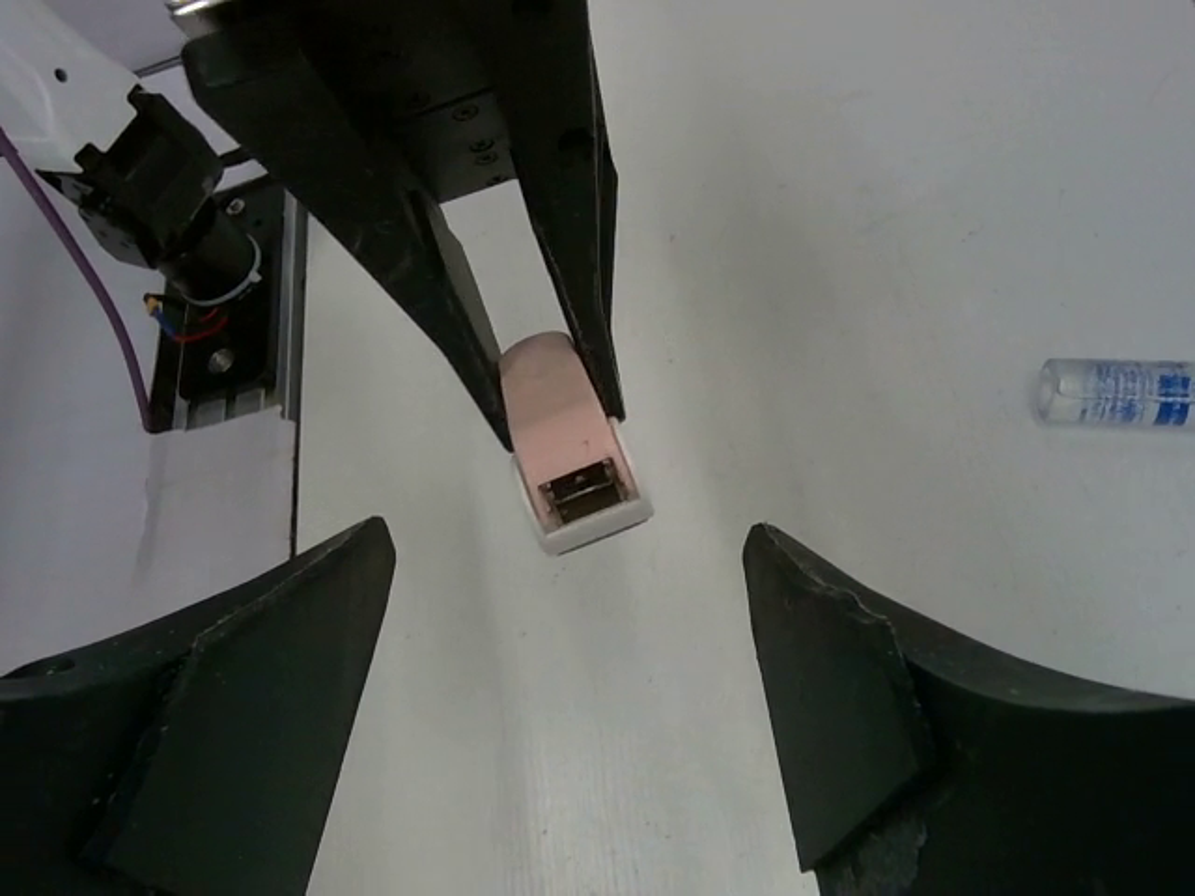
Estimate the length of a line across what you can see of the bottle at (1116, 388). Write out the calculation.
Real span: about 3.2 cm
Opposite edges: (1115, 425), (1117, 360)
Apparent span = sqrt((1117 - 1115)^2 + (425 - 360)^2) = 65 px
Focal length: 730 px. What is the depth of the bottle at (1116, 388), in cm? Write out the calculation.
Distance from the camera = focal length * real span / apparent span = 730 * 3.2 / 65 = 35.9 cm
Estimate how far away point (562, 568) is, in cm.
40.2
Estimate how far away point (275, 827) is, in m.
0.10
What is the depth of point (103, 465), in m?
0.50
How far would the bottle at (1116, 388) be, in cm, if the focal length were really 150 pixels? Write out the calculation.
Distance from the camera = focal length * real span / apparent span = 150 * 3.2 / 65 = 7.4 cm
